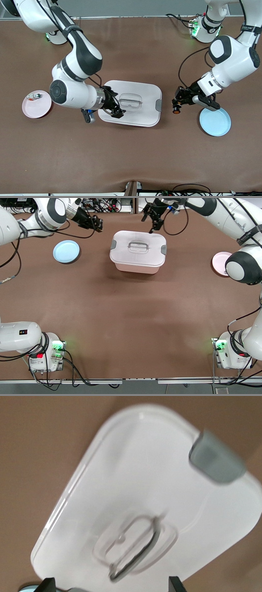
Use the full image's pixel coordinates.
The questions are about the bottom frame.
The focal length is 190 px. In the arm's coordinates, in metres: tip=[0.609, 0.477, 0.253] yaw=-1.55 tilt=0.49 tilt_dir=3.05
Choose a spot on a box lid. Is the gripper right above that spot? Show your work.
Box lid: at (148, 489)
Spot straight below the gripper: (120, 512)
Offset right in the image ≈ 0.035 m
Offset up in the image ≈ 0.032 m
Image right, in the arm's axes = (cos(yaw), sin(yaw)) = (cos(-1.55), sin(-1.55)) = (0.021, -1.000)
Image up, in the arm's axes = (-sin(yaw), cos(yaw)) = (1.000, 0.021)
Move = offset right × image right + offset up × image up = 0.035 × (0.021, -1.000) + 0.032 × (1.000, 0.021) = (0.033, -0.034) m
Goal = tip + move = (0.609, 0.477) + (0.033, -0.034) = (0.642, 0.443) m
Length of the move = √(0.033² + (-0.034)²) = 0.047 m
Lined up (within 0.02 m)? 0.047 ≥ 0.02, so no
